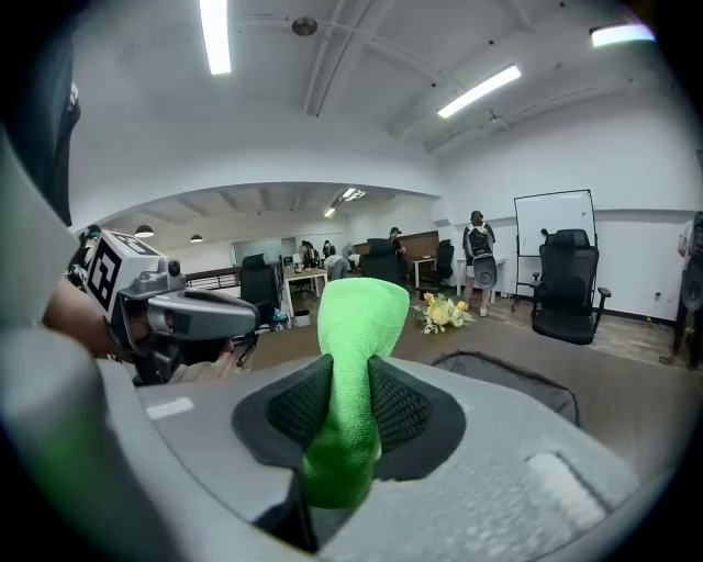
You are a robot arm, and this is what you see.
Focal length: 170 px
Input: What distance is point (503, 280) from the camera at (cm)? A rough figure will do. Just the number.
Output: 237
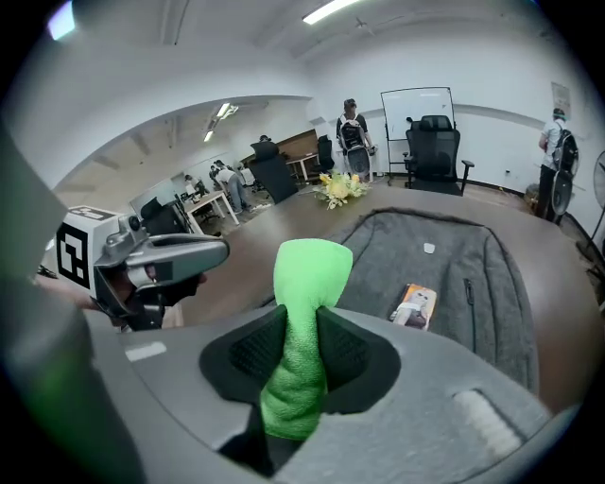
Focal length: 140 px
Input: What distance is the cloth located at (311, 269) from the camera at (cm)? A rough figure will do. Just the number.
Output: 11
